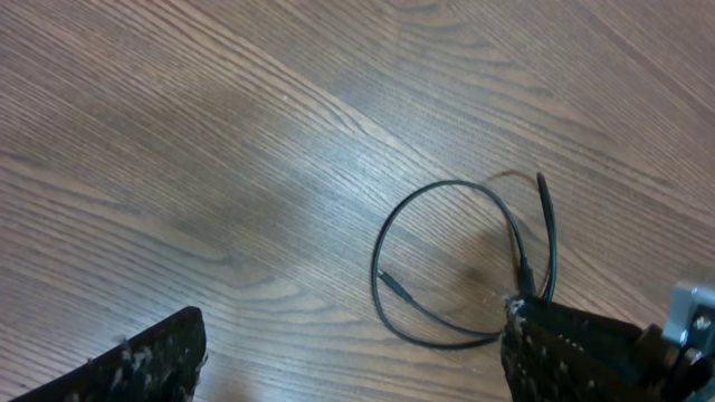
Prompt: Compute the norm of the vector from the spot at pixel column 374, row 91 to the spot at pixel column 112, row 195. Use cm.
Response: 23.0cm

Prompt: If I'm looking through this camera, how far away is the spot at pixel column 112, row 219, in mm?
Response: 283mm

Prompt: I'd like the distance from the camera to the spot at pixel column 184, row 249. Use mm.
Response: 297mm

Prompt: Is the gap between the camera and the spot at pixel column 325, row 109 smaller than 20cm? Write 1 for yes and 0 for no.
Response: 0

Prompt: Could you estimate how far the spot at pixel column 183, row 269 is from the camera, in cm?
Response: 29.8cm

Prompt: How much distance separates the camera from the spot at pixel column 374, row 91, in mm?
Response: 319mm

